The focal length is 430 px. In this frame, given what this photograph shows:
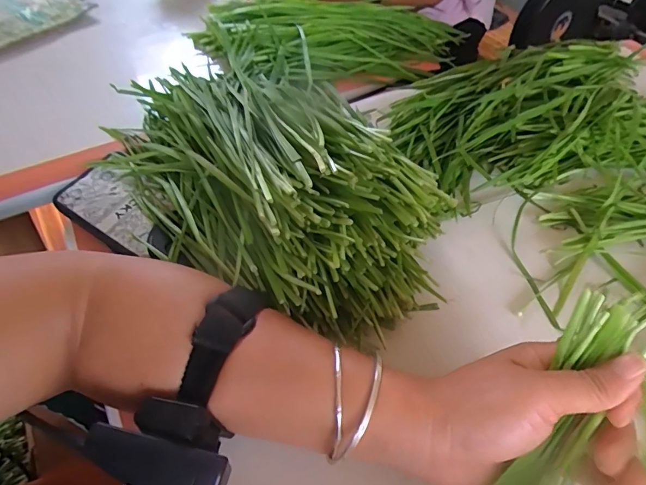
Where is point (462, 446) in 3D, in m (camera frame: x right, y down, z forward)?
(0.067, 0.097, 0.205)

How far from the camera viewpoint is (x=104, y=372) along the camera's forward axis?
228 millimetres

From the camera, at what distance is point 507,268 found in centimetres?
35.9

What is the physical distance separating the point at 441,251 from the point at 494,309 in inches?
2.48

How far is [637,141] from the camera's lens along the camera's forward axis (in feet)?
1.457

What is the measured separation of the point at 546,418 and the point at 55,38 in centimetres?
63.2

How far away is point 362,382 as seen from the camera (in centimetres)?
22.7

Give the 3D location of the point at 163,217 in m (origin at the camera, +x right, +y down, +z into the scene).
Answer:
(-0.130, -0.021, 0.349)

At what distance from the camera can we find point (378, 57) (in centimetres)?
54.3

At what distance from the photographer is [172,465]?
208 millimetres

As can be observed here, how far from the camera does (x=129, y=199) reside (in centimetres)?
36.6

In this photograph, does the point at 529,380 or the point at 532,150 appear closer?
the point at 529,380

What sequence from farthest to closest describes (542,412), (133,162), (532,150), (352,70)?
(352,70) → (532,150) → (133,162) → (542,412)

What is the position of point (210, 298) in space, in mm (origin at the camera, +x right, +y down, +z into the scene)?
(-64, 32, 244)

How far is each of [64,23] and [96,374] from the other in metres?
0.511

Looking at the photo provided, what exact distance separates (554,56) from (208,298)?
0.420m

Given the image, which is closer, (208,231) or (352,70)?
(208,231)

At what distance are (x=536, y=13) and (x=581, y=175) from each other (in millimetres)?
701

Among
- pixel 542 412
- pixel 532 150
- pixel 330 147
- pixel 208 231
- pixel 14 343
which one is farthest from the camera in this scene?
pixel 532 150

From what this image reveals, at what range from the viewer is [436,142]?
0.413 metres

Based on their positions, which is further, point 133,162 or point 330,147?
point 133,162

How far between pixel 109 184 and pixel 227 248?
0.456 ft

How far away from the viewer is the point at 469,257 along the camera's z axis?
36.5 cm
